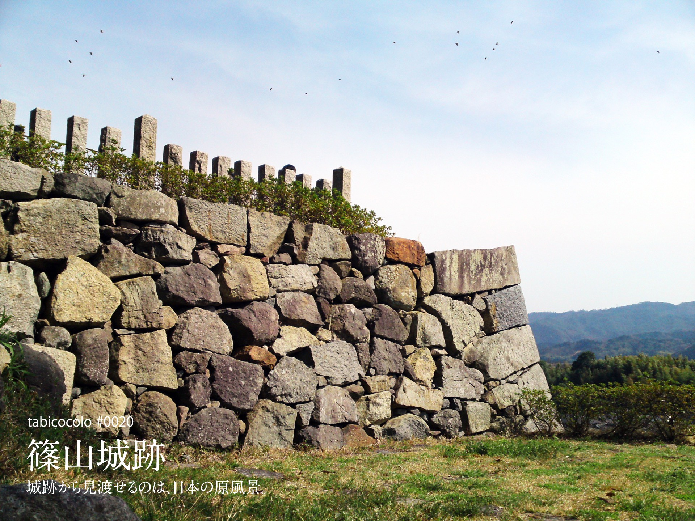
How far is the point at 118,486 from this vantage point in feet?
11.3

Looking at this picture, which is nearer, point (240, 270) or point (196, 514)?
point (196, 514)

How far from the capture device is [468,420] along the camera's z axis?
836cm

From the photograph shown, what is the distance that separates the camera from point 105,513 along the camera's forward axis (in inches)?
86.4

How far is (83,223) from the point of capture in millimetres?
5352

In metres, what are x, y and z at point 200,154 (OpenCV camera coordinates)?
(-2.01, -1.46, 7.16)

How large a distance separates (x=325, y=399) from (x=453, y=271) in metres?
3.34

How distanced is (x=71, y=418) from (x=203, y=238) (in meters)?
2.47

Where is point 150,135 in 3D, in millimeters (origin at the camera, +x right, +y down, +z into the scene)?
(-2527, -1600, 6684)

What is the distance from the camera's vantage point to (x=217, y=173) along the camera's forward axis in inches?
290

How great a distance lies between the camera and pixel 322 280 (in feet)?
24.1

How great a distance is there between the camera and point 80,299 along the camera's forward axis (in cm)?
518

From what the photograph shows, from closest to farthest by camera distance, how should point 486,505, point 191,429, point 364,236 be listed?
point 486,505 < point 191,429 < point 364,236

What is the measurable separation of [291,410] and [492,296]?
450 cm

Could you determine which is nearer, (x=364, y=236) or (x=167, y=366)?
(x=167, y=366)

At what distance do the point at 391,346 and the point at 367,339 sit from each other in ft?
1.62

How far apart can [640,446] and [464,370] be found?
2.84 meters

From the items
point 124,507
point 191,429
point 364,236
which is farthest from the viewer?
point 364,236

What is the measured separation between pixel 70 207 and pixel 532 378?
7933mm

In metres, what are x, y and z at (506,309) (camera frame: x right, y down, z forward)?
(2.87, 0.88, 9.44)

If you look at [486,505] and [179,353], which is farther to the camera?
[179,353]

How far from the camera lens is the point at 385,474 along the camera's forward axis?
539cm

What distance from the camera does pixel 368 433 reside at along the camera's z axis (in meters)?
7.34
